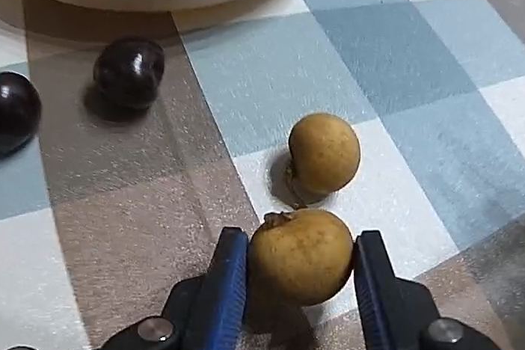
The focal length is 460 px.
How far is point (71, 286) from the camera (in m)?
0.119
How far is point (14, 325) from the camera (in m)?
0.106
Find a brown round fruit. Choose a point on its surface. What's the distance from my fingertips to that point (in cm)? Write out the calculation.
Where the fingertips would meet: pixel (300, 243), depth ≈ 13.1 cm
Brown round fruit: pixel (303, 250), depth ≈ 11.3 cm
Forward = object depth - fingertip depth = 11.3 - 13.1 = -1.8 cm
Right of the fingertips ≈ 0.1 cm
Down from the fingertips ≈ -0.3 cm
Distance = sqrt(forward^2 + right^2 + down^2) = sqrt((-1.8)^2 + 0.1^2 + (-0.3)^2) = 1.8 cm
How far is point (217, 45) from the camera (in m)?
0.188
